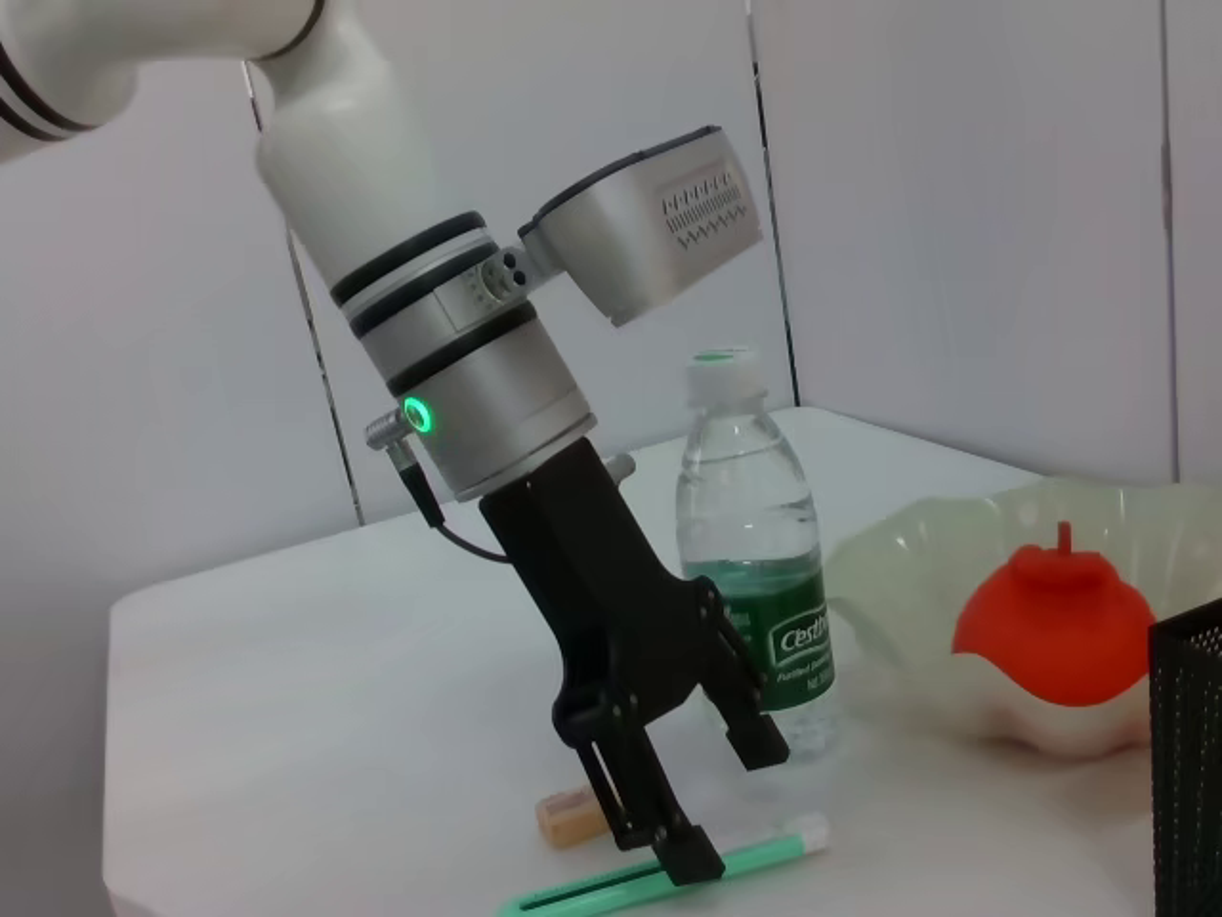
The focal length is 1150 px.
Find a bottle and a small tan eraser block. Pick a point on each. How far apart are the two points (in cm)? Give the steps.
Bottle: at (749, 526), depth ≈ 47.0 cm
Small tan eraser block: at (569, 816), depth ≈ 46.9 cm
Gap across the image ≈ 13.8 cm
Depth gap = 47.0 - 46.9 = 0.1 cm
Straight-line distance = sqrt(gap across the image^2 + depth gap^2) = sqrt(13.8^2 + 0.1^2) = 13.8 cm
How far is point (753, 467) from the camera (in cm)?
47.1
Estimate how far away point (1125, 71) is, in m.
0.652
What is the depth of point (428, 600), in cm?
74.7
